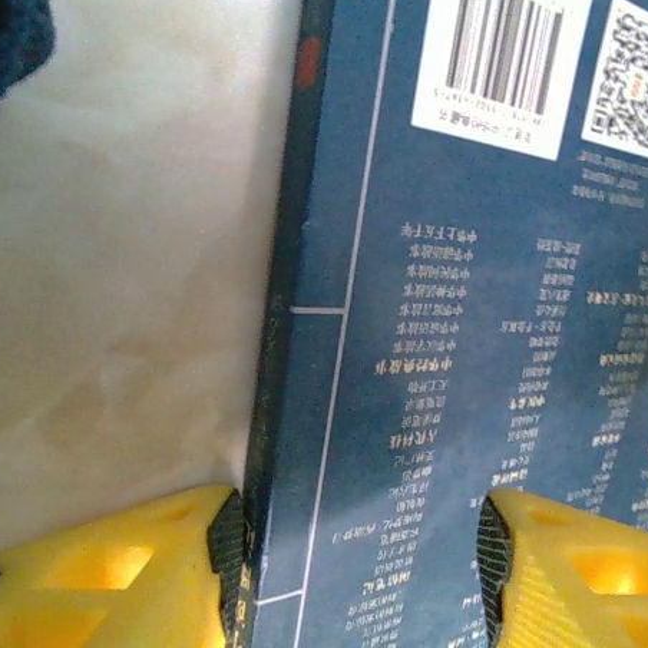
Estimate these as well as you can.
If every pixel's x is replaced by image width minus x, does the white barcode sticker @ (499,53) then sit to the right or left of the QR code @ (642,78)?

right

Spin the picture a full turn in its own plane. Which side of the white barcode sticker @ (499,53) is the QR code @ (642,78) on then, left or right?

right

